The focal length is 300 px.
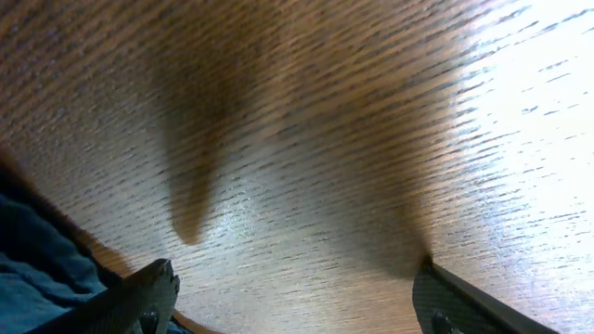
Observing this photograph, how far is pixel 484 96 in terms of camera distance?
2.31 inches

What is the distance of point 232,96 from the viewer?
0.064 m

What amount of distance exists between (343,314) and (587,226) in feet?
0.274

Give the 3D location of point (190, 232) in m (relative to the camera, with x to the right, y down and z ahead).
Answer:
(-0.033, 0.021, 0.095)

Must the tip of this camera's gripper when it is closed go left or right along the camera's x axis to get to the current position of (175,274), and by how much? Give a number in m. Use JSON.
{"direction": "left", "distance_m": 0.044}

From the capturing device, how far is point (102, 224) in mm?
98

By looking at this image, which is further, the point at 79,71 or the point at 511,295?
the point at 511,295

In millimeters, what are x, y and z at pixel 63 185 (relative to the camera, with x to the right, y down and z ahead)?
(-67, 6, 87)

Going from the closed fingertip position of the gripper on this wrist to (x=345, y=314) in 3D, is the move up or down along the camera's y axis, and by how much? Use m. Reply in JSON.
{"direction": "down", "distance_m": 0.025}

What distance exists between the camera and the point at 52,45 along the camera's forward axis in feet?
0.198

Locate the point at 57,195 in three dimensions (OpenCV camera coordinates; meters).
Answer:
(-0.072, 0.009, 0.090)

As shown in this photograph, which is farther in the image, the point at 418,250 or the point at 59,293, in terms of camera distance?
the point at 59,293

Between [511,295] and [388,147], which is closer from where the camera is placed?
[388,147]

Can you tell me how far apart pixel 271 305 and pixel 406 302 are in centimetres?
5.2

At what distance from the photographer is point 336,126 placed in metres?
0.066

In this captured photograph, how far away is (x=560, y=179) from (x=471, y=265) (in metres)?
0.037

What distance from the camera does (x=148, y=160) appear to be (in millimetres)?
78

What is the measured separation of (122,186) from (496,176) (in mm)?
97

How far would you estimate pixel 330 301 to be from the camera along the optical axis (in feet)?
0.377

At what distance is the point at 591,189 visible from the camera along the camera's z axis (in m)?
0.070

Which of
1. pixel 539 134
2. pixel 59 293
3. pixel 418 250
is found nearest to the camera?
pixel 539 134

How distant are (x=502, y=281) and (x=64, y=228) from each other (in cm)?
14.6

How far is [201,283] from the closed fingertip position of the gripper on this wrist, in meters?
0.042

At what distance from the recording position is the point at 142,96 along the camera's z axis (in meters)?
0.066

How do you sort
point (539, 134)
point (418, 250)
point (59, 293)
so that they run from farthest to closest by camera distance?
1. point (59, 293)
2. point (418, 250)
3. point (539, 134)

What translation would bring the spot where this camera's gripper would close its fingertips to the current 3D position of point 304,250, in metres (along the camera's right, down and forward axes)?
(0.004, -0.008, 0.001)

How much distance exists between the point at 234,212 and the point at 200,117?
0.032m
